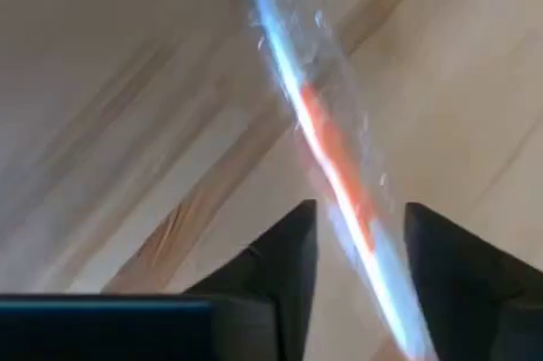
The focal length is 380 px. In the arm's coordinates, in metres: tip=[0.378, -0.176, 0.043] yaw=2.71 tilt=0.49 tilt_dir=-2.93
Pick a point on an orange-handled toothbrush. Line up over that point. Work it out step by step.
Orange-handled toothbrush: pixel (324, 144)
Going straight down, the gripper lands at: (328, 207)
Offset right in the picture ~ -0.002 m
Offset up in the picture ~ 0.022 m
Picture right, in the arm's axes = (cos(yaw), sin(yaw)) = (cos(2.71), sin(2.71)) = (-0.908, 0.418)
Picture up, in the arm's axes = (-sin(yaw), cos(yaw)) = (-0.418, -0.908)
Move = offset right * picture right + offset up * picture up = -0.002 * (-0.908, 0.418) + 0.022 * (-0.418, -0.908) = (-0.007, -0.021) m
New position = tip + move = (0.378, -0.176) + (-0.007, -0.021) = (0.371, -0.197) m
Length of the move = sqrt((-0.007)**2 + (-0.021)**2) = 0.022 m
Lined up before moving (within 0.02 m)? 0.022 >= 0.02, so no
